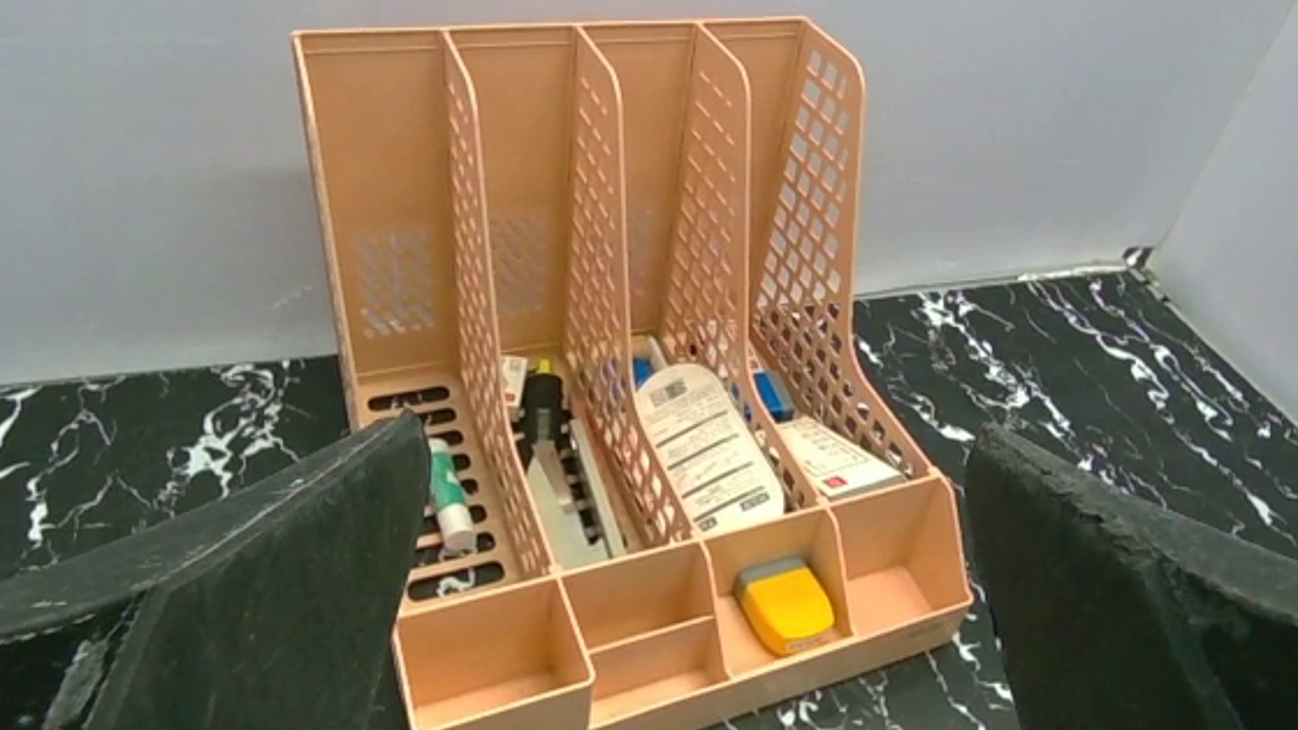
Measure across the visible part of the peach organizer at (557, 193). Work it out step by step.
Real span: about 41.0 cm
Opposite edges: (571, 23), (701, 725)
Apparent span = sqrt((701 - 571)^2 + (725 - 23)^2) = 714 px
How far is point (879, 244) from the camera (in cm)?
84.4
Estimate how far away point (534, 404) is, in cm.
65.3
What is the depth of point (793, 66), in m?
0.620
